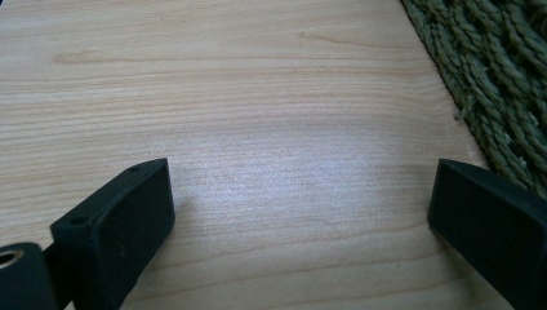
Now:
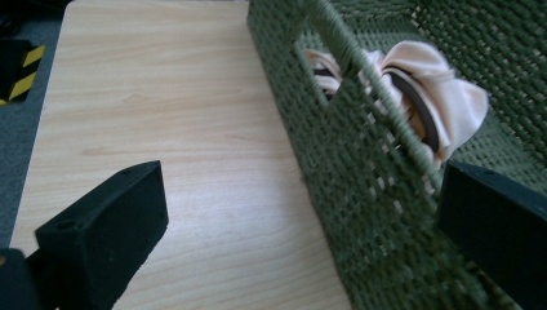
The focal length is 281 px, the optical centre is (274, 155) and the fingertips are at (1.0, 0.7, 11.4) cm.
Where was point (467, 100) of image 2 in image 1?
out of view
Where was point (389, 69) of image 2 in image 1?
out of view
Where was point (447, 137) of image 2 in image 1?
out of view
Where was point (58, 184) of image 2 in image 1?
[4, 108]
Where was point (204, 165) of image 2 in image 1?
[259, 85]
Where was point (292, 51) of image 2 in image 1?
out of view
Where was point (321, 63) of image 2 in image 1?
out of view
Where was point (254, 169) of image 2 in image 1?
[357, 95]
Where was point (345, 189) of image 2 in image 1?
out of view
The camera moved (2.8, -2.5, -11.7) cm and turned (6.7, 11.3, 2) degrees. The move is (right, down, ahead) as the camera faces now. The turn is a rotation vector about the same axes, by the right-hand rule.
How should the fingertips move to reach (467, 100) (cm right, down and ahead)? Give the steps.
Same point in image 1: out of view, so can't triangulate
Estimated depth ~ 23.5 cm
Right of the camera ~ 16.4 cm
Down from the camera ~ -4.7 cm
From the fingertips = (right, down, depth) - fingertips = (16.4, -4.7, 23.5) - (1.0, 0.7, 11.4) = (15.4, -5.4, 12.1) cm
Between the fingers? no
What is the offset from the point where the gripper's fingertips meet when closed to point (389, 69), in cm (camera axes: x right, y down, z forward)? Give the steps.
Same point in image 1: out of view, so can't triangulate
Estimated depth ~ 23.0 cm
Right of the camera ~ 9.6 cm
Down from the camera ~ -7.1 cm
From the fingertips = (right, down, depth) - fingertips = (9.6, -7.1, 23.0) - (1.0, 0.7, 11.4) = (8.6, -7.8, 11.6) cm
Between the fingers? no
